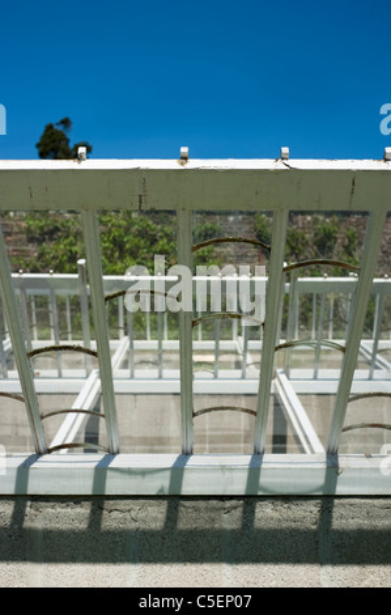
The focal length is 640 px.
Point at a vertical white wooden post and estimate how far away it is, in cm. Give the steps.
Pixel: (101, 323)
Edges: (88, 211), (114, 452)
Span in the image = √((114 - 88)² + (452 - 211)²) = 242 px
Physical span ≈ 85.0 cm
Depth = focal length · physical span / span in the image = 640 · 85.0 / 242 = 224.8 cm
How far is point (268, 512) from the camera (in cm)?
264.3
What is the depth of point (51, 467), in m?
2.64
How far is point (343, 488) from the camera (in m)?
2.65
